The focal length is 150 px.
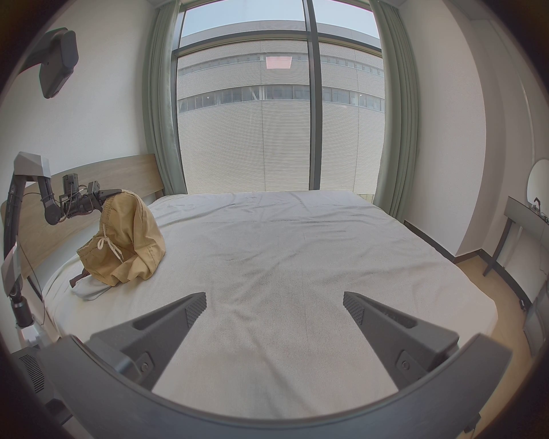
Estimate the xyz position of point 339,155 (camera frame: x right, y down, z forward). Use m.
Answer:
(0.632, -0.625, 1.287)

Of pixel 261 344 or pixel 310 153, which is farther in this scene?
pixel 310 153

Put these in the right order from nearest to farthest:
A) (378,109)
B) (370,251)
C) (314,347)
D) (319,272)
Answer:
(314,347), (319,272), (370,251), (378,109)

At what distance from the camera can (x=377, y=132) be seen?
1151mm

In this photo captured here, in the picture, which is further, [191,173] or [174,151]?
[191,173]

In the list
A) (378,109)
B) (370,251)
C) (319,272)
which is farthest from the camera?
(378,109)

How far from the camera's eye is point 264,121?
1270 millimetres

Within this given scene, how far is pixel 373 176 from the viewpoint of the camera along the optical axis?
133.6cm

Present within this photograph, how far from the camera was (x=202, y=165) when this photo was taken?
4.663 ft

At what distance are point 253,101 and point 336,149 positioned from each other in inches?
36.66

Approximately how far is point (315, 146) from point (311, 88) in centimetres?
58.8

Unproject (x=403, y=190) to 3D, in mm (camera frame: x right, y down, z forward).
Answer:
(1350, -311, 1222)

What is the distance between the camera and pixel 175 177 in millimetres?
1310

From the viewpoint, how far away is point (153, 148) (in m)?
1.149

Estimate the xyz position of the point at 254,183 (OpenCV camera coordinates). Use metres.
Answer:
(-0.204, -0.382, 1.513)

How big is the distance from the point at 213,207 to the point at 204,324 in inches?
33.31

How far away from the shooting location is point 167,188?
1351 millimetres

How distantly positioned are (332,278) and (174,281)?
491 millimetres

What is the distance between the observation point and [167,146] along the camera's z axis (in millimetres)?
1147

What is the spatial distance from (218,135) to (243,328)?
157.6 centimetres

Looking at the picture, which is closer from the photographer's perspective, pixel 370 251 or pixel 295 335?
pixel 295 335

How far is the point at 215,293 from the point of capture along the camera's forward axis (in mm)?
373

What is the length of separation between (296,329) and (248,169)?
1439 millimetres
